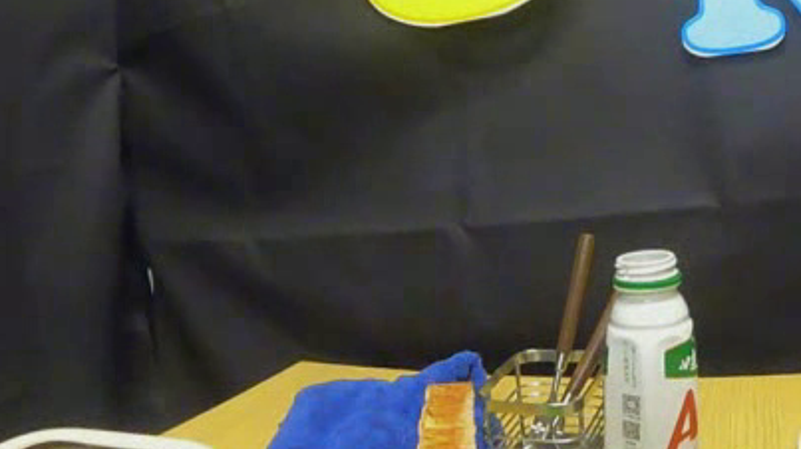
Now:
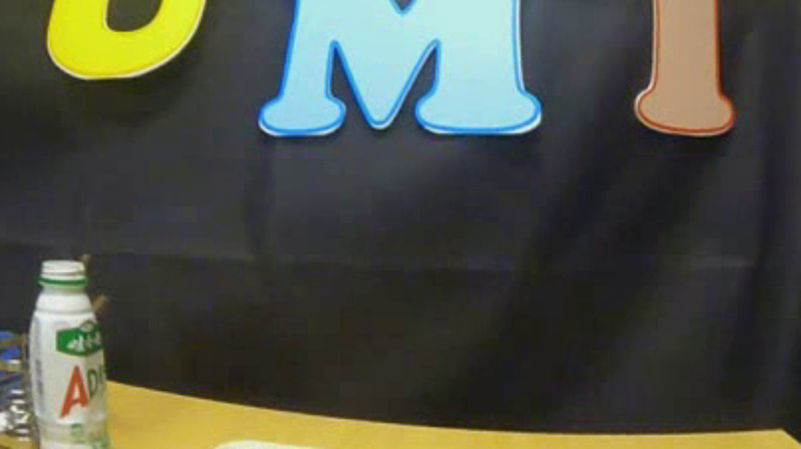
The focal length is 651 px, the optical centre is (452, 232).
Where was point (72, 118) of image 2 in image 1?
[421, 76]
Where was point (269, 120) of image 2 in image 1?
[694, 40]
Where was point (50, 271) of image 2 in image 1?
[627, 273]
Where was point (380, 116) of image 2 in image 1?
out of view
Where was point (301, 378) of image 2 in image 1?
[788, 332]
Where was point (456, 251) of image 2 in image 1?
out of view
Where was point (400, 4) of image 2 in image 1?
out of view
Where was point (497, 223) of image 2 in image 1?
out of view
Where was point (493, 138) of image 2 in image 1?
out of view
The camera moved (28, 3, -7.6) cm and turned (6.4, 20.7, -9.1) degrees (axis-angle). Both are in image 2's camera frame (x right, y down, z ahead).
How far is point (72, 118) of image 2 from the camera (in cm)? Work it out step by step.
Same point in image 1: (421, 76)
Lens distortion: too large to triangulate
Estimated depth ≈ 81.3 cm
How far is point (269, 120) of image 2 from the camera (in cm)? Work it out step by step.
Same point in image 1: (694, 40)
Lens distortion: too large to triangulate
Estimated depth ≈ 79.2 cm
